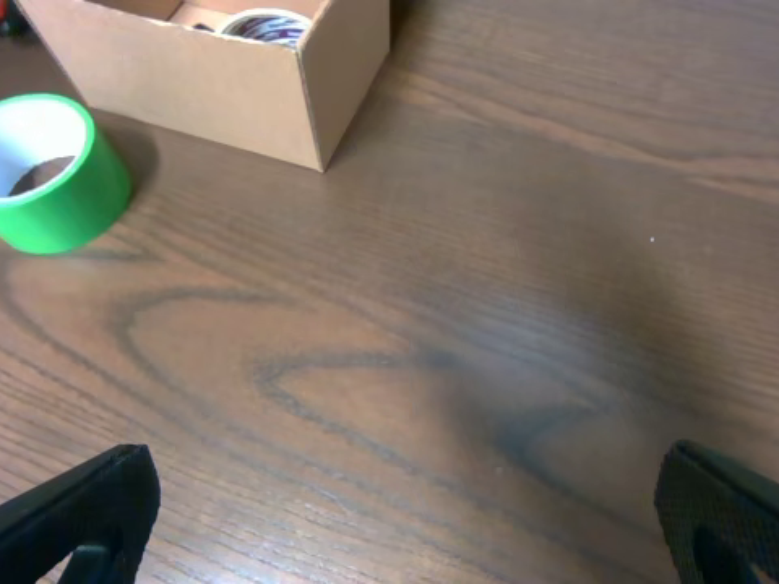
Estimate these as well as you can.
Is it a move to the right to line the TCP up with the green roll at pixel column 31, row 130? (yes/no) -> No.
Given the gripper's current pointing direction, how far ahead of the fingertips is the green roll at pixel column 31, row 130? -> 27.8 cm ahead.
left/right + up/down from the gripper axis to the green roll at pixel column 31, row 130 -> You'd move 24.4 cm left and 2.5 cm up.
